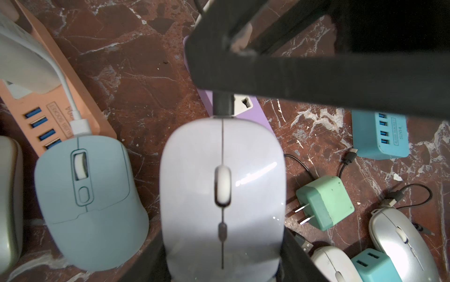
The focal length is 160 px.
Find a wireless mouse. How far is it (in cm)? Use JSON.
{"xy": [222, 172], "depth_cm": 6.2}
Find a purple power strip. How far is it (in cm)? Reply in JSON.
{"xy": [253, 115], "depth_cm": 16.9}
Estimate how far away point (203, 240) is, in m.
0.07
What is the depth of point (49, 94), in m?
0.14
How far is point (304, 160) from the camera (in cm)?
20.5
